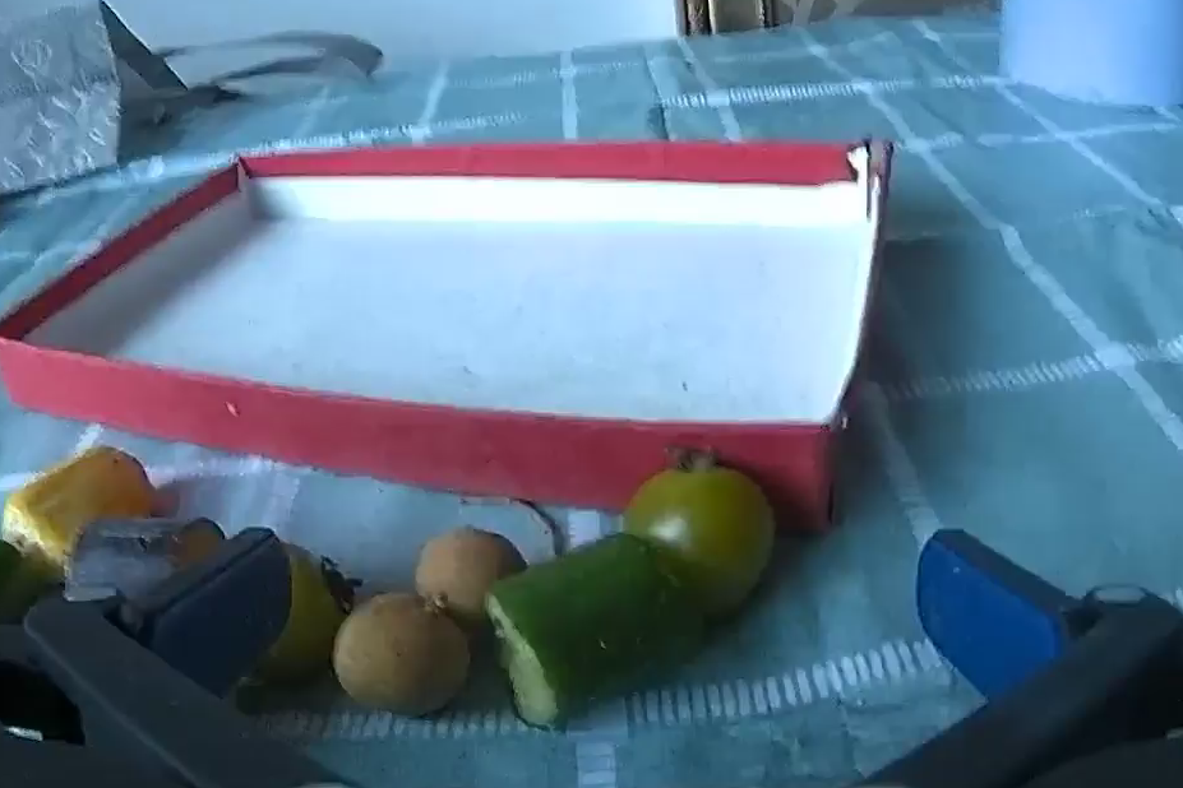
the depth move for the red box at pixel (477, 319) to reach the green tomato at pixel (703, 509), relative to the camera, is closer
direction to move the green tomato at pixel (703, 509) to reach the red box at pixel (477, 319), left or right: left
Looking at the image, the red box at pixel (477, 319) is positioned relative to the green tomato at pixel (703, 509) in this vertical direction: up.
